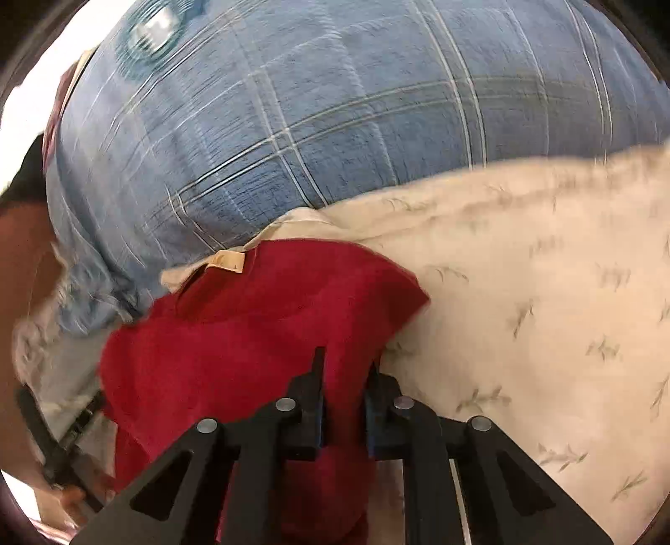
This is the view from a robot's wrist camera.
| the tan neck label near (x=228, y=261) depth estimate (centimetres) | 21.3 |
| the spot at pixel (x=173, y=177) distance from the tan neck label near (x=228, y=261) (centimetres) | 13.0 |
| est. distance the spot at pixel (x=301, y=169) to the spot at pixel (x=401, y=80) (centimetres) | 11.5 |
